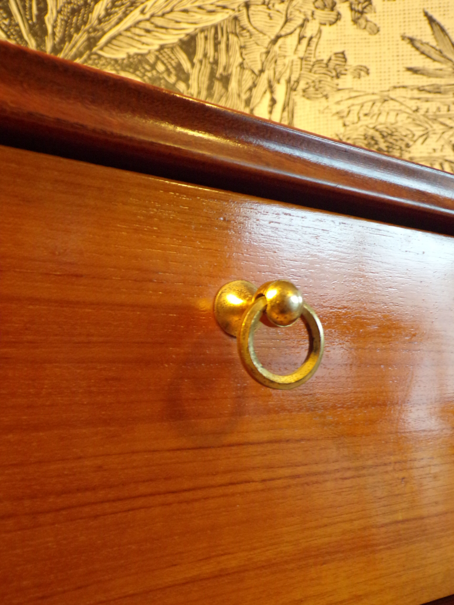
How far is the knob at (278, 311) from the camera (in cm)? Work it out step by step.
Edge pixels: (218, 324), (321, 324)
True span ≈ 3.9 cm
Span in the image = 321 − 218 = 103 px
Focal length ≈ 490 px
Depth = focal length × true span / span in the image = 490 × 3.9 / 103 = 18.6 cm
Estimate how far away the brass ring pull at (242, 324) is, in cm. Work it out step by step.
Edge pixels: (218, 324), (322, 325)
True span ≈ 3.9 cm
Span in the image = √((322 − 218)² + (325 − 324)²) = 104 px
Depth = focal length × true span / span in the image = 490 × 3.9 / 104 = 18.4 cm
